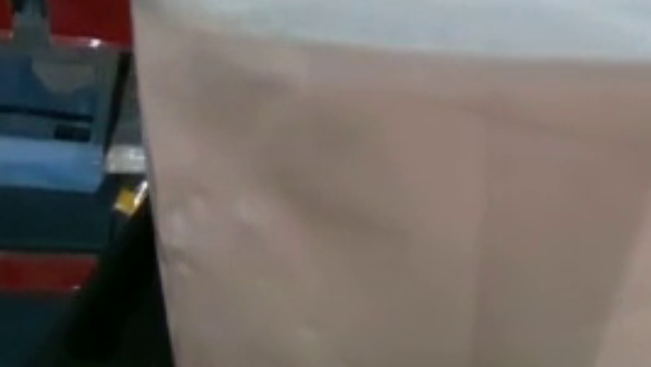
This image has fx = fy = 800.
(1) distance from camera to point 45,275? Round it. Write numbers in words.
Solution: seventy-six centimetres
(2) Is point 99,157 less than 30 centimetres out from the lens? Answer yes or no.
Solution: no
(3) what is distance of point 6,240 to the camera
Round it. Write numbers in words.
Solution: seventy-five centimetres
